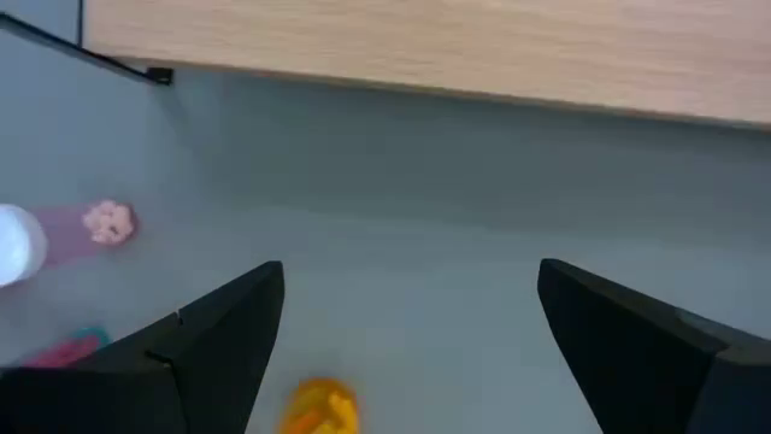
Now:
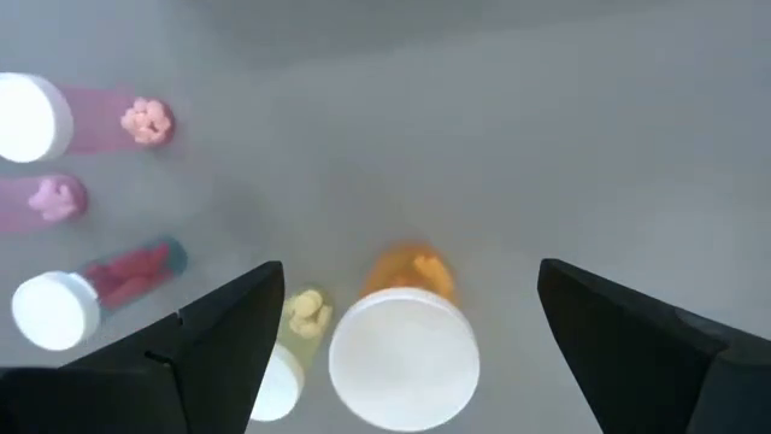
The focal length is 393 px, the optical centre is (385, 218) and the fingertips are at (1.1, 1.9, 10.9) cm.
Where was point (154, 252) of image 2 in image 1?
[85, 342]
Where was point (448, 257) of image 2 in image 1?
[360, 398]
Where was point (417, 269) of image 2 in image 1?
[333, 408]
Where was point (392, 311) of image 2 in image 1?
out of view
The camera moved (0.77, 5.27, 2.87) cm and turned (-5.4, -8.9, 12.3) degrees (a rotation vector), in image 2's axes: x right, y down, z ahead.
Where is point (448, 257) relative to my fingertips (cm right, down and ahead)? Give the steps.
Match in image 1: (360, 398)
Lens distortion: small
Corrected for the turn = (360, 398) rotated by (5.4, 8.9, -12.3) degrees = (455, 351)
Parallax in y = 351 - 257 = 94 px
Pixels from centre = 351 - 218 = 133 px
Depth = (focal length × move down - pixels from centre × move ahead) / parallax = (393 × 5.27 - 133 × 2.87) / 94 = (2071.11 - 381.71) / 94 = 1689.4 / 94 = 18.0 cm
Right of the camera = (x - centre x) × depth / focal length = (448 - 385) × 18.0 / 393 = 2.9 cm
Down from the camera = (y - centre y) × depth / focal length = (257 - 218) × 18.0 / 393 = 1.8 cm
From the fingertips = (right, down, depth) - fingertips = (2.9, 1.8, 18.0) - (1.1, 1.9, 10.9) = (1.8, -0.1, 7.1) cm
Would closing now pinch that exact spot? no
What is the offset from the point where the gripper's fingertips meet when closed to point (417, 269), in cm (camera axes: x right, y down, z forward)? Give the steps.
Match in image 1: (333, 408)
Lens distortion: small
Corrected for the turn = (333, 408) rotated by (5.4, 8.9, -12.3) degrees = (431, 364)
Parallax in y = 364 - 269 = 95 px
Pixels from centre = 364 - 218 = 146 px
Depth = (focal length × move down - pixels from centre × move ahead) / parallax = (393 × 5.27 - 146 × 2.87) / 95 = (2071.11 - 419.02) / 95 = 1652.09 / 95 = 17.4 cm
Right of the camera = (x - centre x) × depth / focal length = (417 - 385) × 17.4 / 393 = 1.4 cm
Down from the camera = (y - centre y) × depth / focal length = (269 - 218) × 17.4 / 393 = 2.3 cm
From the fingertips = (right, down, depth) - fingertips = (1.4, 2.3, 17.4) - (1.1, 1.9, 10.9) = (0.3, 0.4, 6.5) cm
Would closing now pinch that exact spot? no
